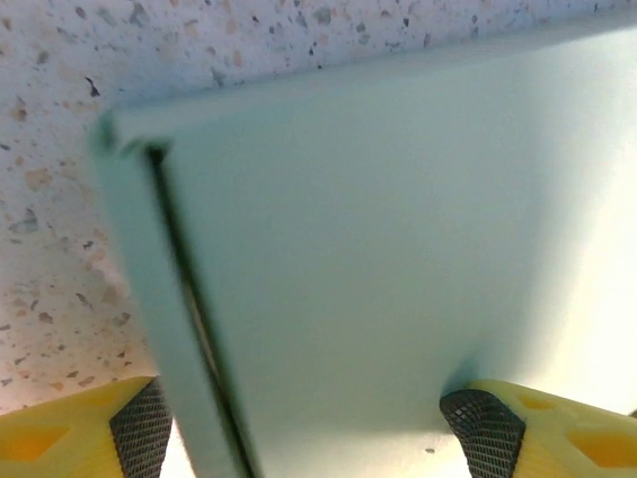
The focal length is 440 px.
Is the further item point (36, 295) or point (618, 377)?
point (618, 377)

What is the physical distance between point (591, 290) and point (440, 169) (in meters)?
0.06

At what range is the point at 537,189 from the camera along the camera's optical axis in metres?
0.09

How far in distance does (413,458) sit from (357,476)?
13 millimetres

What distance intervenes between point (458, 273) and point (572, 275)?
34 millimetres

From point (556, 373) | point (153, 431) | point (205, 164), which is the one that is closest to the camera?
point (205, 164)

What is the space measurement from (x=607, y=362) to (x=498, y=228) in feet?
0.20

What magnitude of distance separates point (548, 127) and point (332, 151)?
0.05 metres

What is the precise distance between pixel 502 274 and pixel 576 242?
22mm

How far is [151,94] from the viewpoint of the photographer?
8.1 centimetres

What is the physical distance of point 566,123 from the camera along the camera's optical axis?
0.09 metres

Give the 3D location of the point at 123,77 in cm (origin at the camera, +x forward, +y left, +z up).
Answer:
(7.8, 3.5, 2.9)

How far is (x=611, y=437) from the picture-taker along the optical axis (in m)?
0.07

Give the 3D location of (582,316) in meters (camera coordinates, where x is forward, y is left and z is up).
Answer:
(0.106, -0.063, -0.019)

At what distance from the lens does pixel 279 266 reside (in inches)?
2.83

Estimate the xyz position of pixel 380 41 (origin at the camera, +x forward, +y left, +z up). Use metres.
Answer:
(0.098, -0.014, 0.044)

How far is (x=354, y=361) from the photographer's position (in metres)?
0.08

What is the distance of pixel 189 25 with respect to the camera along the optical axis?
81 mm

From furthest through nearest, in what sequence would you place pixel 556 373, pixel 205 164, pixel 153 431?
pixel 556 373, pixel 153 431, pixel 205 164

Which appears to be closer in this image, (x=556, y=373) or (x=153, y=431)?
(x=153, y=431)

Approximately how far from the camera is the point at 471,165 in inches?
3.20

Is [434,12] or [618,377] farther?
[618,377]

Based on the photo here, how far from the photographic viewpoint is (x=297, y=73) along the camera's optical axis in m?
0.09
